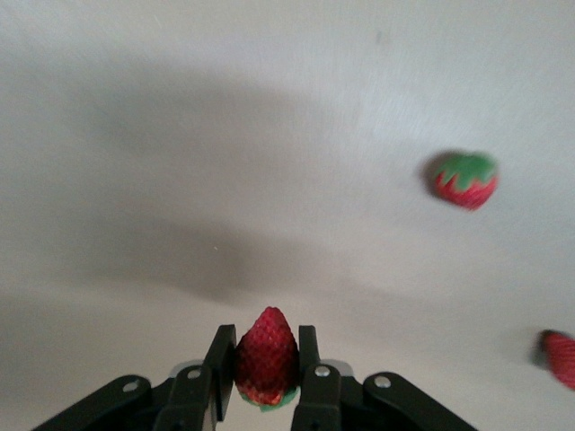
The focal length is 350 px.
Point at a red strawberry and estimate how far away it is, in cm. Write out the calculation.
Pixel: (266, 373)
Opposite edges: (266, 308), (266, 405)
Apparent span = 405 - 308 = 97 px
Physical span ≈ 3.8 cm
Depth = focal length × physical span / apparent span = 350 × 3.8 / 97 = 13.7 cm
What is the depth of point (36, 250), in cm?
21.4
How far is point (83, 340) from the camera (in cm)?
23.6
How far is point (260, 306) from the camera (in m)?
0.230
